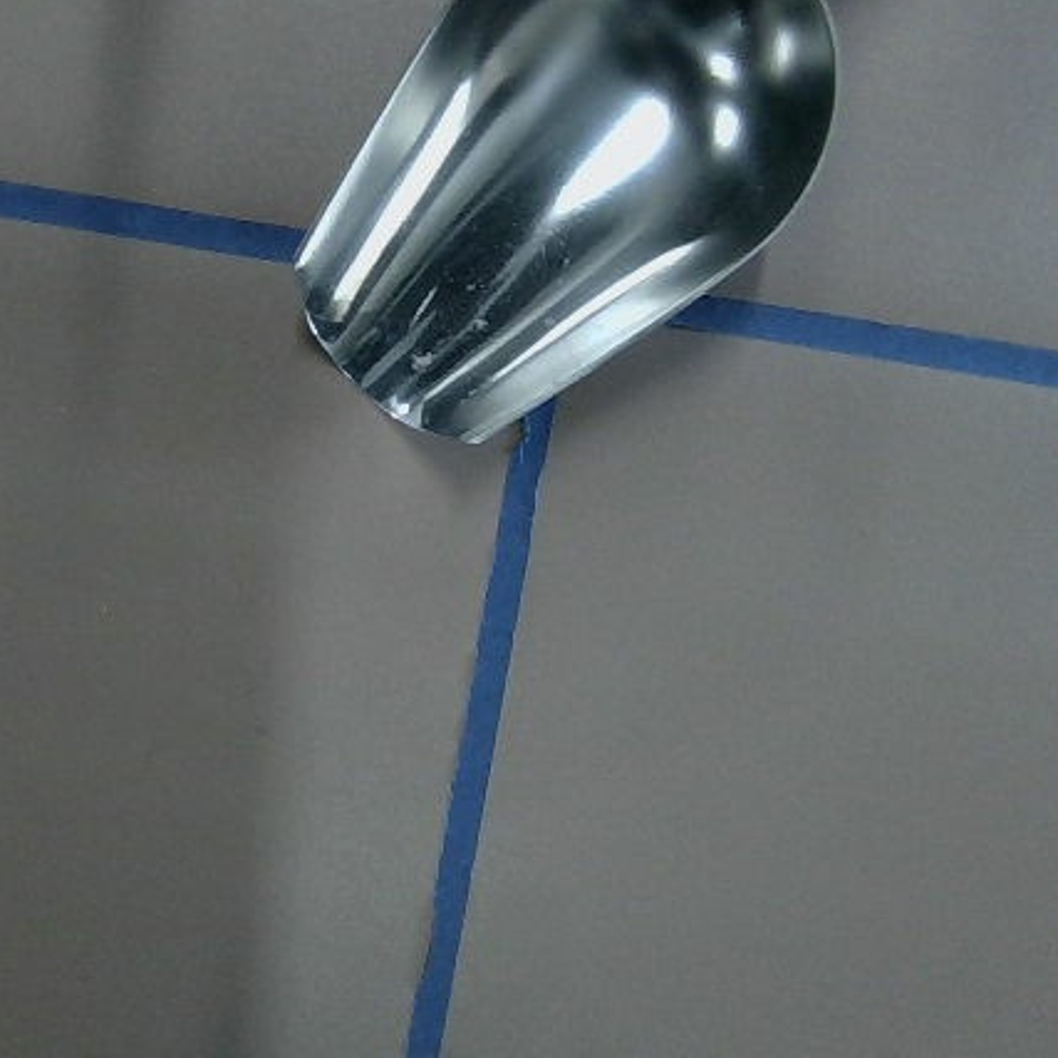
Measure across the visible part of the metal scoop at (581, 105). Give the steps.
True size ≈ 9.5 cm
Endpoints: (447, 14), (768, 234)
Apparent size = √((768 − 447)² + (234 − 14)²) = 389 px
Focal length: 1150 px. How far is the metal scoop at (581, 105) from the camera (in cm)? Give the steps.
Distance from the camera = focal length × true size ÷ apparent size = 1150 × 9.5 ÷ 389 = 28.1 cm
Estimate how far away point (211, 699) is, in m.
0.331
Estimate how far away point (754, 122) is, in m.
0.284
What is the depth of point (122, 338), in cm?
32.4
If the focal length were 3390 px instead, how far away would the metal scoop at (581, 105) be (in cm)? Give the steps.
Distance from the camera = focal length × true size ÷ apparent size = 3390 × 9.5 ÷ 389 = 82.8 cm
